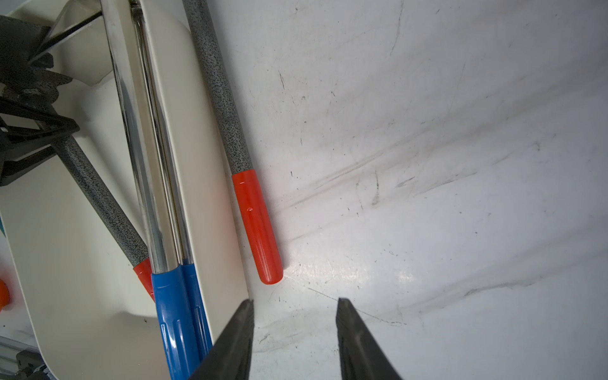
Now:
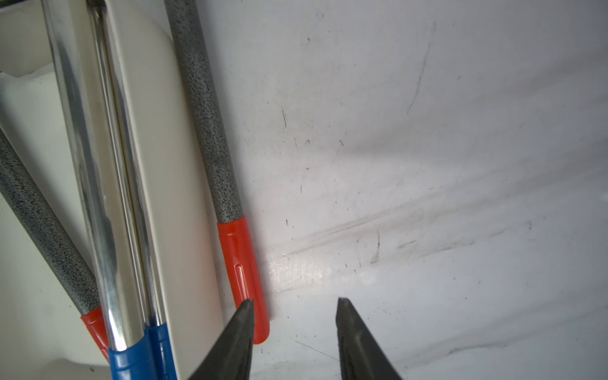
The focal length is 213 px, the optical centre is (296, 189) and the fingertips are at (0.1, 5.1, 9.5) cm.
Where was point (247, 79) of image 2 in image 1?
[249, 53]
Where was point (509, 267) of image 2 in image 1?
[521, 195]
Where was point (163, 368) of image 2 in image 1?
[194, 301]
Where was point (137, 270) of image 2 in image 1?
[171, 216]
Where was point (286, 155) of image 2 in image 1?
[286, 113]
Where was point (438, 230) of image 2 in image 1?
[436, 164]
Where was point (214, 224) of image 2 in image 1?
[230, 179]
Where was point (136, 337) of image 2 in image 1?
[171, 266]
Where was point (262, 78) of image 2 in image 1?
[261, 49]
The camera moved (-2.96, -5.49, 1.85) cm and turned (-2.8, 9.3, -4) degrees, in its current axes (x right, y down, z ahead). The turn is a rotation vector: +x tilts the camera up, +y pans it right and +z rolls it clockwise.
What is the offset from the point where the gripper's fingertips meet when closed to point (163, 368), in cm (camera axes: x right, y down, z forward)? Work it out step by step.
Same point in image 1: (194, 301)
Lens distortion: small
Corrected for the turn = (194, 301) rotated by (2.8, -9.3, 4) degrees = (143, 289)
Parallax in y = 289 - 368 = -79 px
Pixels from centre = 289 - 189 = 100 px
Depth = (focal length · move down - pixels from centre · move ahead) / parallax = (213 · (-5.49) - 100 · 1.85) / (-79) = (-1169.37 - 185) / (-79) = -1354.37 / (-79) = 17.1 cm
Right of the camera ≈ -10.6 cm
Down from the camera ≈ 13.4 cm
Offset = (right, down, depth) - fingertips = (-10.6, 13.4, 17.1) - (0.1, 5.1, 9.5) = (-10.7, 8.3, 7.6) cm
Between the fingers? no
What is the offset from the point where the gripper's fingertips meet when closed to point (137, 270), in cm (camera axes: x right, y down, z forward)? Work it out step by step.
Same point in image 1: (171, 216)
Lens distortion: small
Corrected for the turn = (171, 216) rotated by (2.8, -9.3, 4) degrees = (118, 197)
Parallax in y = 197 - 270 = -73 px
Pixels from centre = 197 - 189 = 8 px
Depth = (focal length · move down - pixels from centre · move ahead) / parallax = (213 · (-5.49) - 8 · 1.85) / (-73) = (-1169.37 - 14.8) / (-73) = -1184.17 / (-73) = 16.2 cm
Right of the camera ≈ -12.1 cm
Down from the camera ≈ 5.8 cm
Offset = (right, down, depth) - fingertips = (-12.1, 5.8, 16.2) - (0.1, 5.1, 9.5) = (-12.2, 0.7, 6.7) cm
Between the fingers? no
